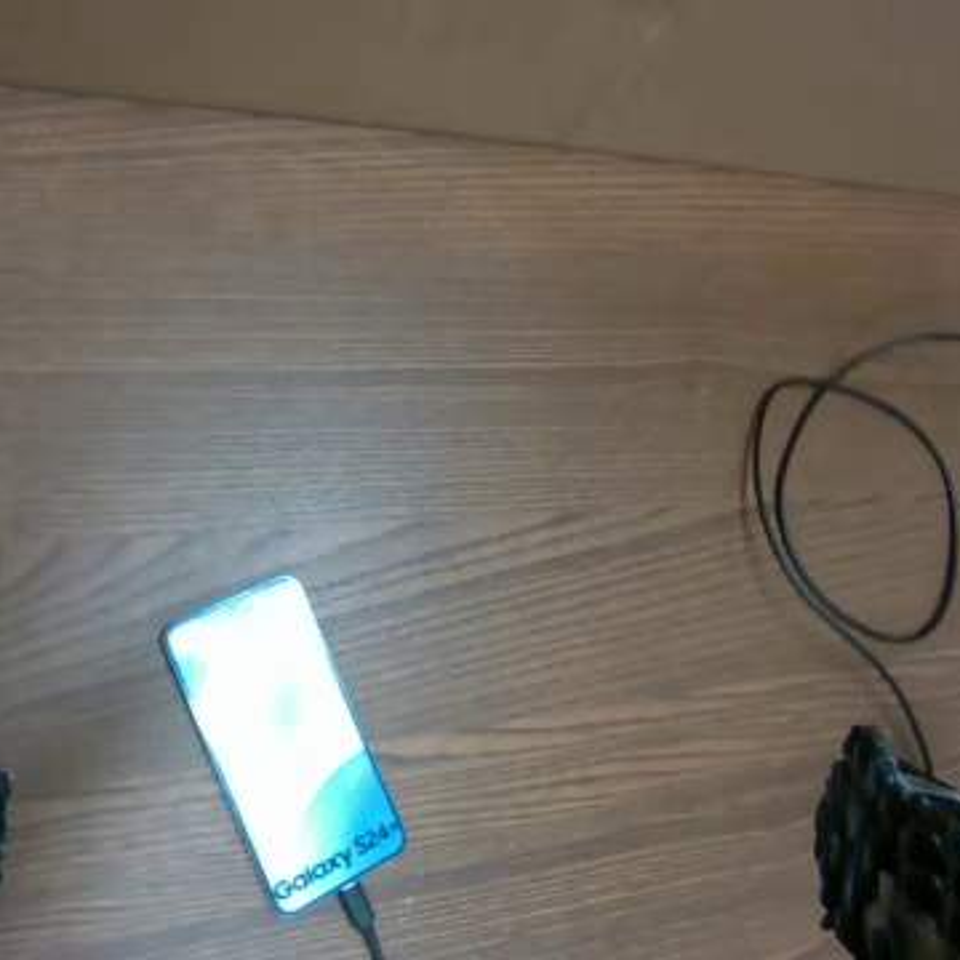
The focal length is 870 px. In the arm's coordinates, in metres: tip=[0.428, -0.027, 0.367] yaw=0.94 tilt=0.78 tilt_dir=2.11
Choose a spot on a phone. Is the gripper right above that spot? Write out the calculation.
Phone: pixel (249, 652)
Where the gripper would land: (147, 717)
Offset right in the image ≈ 0.047 m
Offset up in the image ≈ 0.033 m
Image right, in the arm's axes = (cos(yaw), sin(yaw)) = (cos(0.94), sin(0.94)) = (0.590, 0.808)
Image up, in the arm's axes = (-sin(yaw), cos(yaw)) = (-0.808, 0.590)
Move = offset right * image right + offset up * image up = 0.047 * (0.590, 0.808) + 0.033 * (-0.808, 0.590) = (0.001, 0.057) m
Target = tip + move = (0.428, -0.027) + (0.001, 0.057) = (0.429, 0.030) m
Distance to move = sqrt(0.001^2 + 0.057^2) = 0.057 m
Lined up (within 0.02 m)? 0.057 >= 0.02, so no
